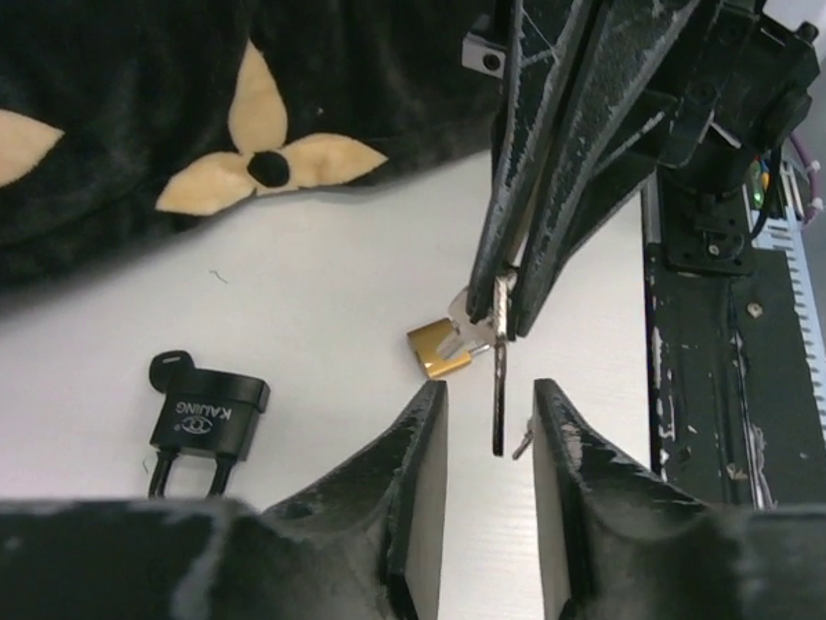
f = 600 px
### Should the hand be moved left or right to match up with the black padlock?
Left

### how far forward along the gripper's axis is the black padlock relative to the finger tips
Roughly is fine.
10 cm

